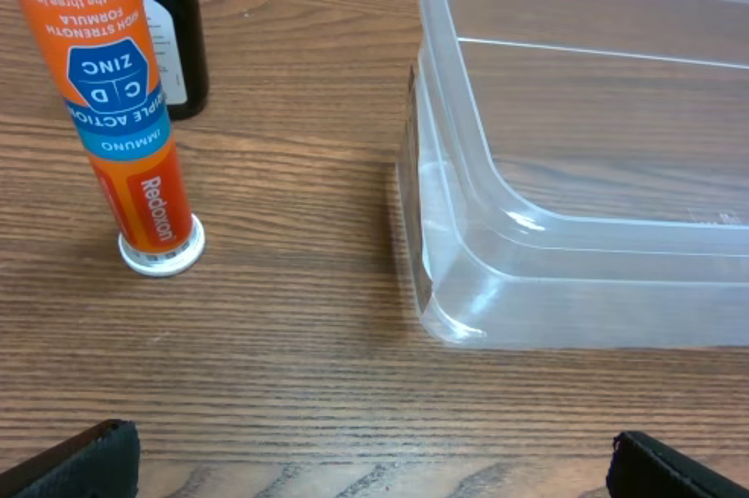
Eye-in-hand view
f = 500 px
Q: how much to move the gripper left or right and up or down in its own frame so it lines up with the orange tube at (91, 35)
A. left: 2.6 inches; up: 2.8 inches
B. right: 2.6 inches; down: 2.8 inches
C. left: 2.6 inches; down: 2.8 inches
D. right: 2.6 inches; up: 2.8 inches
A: A
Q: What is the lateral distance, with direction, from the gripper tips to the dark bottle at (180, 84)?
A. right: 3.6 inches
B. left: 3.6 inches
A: B
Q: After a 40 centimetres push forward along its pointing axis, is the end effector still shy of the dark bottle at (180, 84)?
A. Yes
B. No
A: B
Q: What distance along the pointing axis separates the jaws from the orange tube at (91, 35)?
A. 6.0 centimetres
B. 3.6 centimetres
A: A
